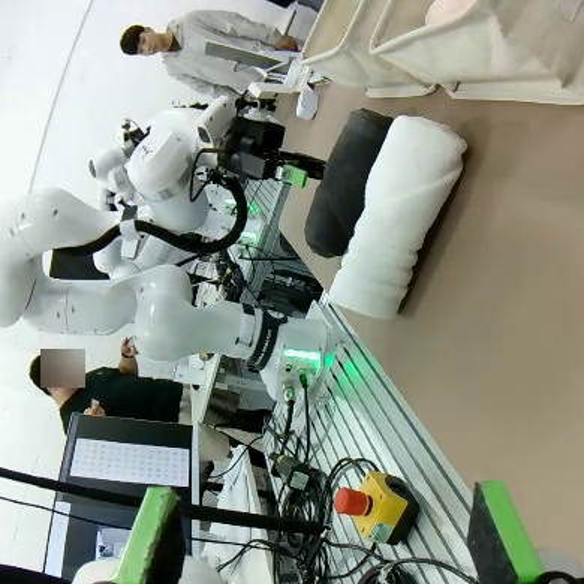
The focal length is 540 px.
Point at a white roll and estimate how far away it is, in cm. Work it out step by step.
Position in the image: (417, 168)
Edge pixels: (354, 310), (436, 123)
Apparent size = sqrt((436 - 354)^2 + (310 - 123)^2) = 204 px
Physical size: about 21.5 cm
Distance from the camera = focal length * physical size / apparent size = 540 * 21.5 / 204 = 56.9 cm
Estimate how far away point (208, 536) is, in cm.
135.1
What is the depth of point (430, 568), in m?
0.651
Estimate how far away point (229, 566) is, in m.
1.311
